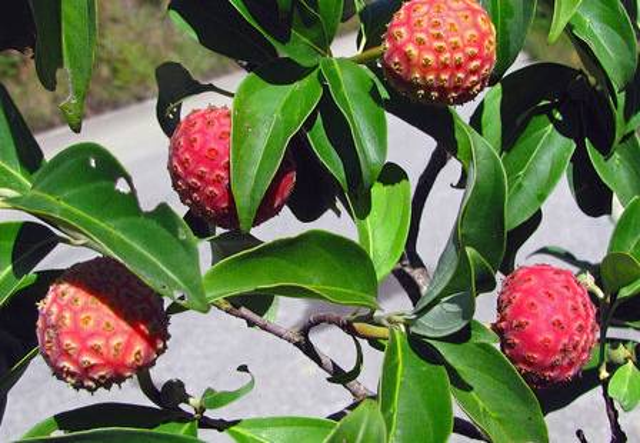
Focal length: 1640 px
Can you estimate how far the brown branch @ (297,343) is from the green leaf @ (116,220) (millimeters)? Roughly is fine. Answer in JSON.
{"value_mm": 65}
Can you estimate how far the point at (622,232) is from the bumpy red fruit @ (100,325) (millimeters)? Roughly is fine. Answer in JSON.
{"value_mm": 135}
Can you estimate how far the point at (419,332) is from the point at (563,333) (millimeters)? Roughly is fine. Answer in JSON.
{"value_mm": 40}
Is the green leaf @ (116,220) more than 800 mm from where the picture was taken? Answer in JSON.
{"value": false}
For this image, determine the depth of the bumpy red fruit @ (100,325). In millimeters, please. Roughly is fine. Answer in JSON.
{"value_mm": 334}
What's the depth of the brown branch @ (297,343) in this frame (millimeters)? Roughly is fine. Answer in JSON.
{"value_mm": 367}
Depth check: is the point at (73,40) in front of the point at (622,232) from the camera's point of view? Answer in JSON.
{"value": true}
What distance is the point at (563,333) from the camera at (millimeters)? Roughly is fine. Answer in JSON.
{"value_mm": 363}
